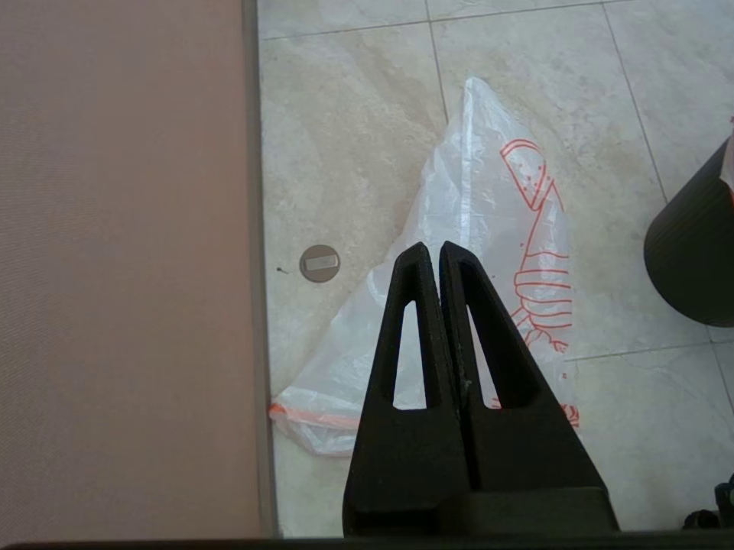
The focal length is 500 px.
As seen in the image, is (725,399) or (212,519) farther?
(725,399)

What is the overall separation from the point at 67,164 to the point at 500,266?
0.43 metres

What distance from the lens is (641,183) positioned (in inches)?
29.74

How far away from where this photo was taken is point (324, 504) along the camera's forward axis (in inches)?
24.82

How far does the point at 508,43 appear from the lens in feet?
2.87

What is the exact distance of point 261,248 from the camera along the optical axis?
0.72 meters

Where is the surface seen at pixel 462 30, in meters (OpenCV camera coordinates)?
(0.170, -0.437, 0.891)

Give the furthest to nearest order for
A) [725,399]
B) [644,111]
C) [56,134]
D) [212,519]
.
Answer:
[644,111]
[725,399]
[212,519]
[56,134]

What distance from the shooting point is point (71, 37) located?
333 mm

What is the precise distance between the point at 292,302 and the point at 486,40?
58.0 cm

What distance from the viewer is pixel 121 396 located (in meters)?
0.34

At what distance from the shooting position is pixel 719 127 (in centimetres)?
78.8

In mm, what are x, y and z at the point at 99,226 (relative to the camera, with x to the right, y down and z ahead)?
(-179, -33, 343)

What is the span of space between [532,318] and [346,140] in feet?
1.40

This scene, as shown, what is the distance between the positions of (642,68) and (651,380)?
0.54 metres

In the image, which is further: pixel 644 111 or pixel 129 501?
pixel 644 111

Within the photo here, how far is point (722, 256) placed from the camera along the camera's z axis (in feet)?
1.70
